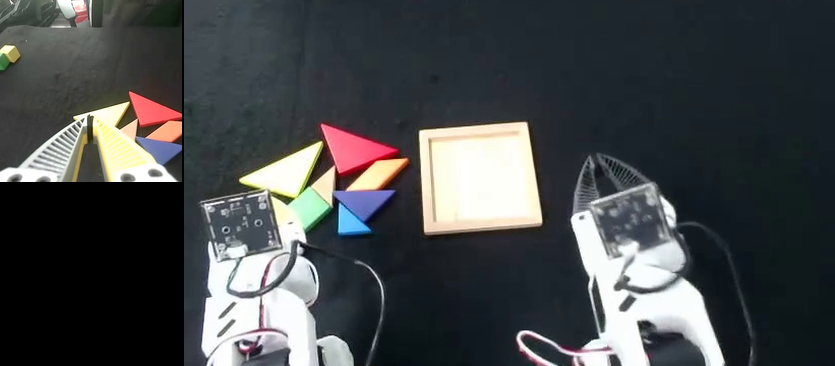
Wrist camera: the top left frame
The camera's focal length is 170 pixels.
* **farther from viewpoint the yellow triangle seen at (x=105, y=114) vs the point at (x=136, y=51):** the point at (x=136, y=51)
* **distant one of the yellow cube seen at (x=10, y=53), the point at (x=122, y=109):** the yellow cube seen at (x=10, y=53)
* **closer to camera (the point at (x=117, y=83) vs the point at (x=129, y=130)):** the point at (x=129, y=130)
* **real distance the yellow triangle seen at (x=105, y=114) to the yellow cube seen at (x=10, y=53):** 10.9 inches
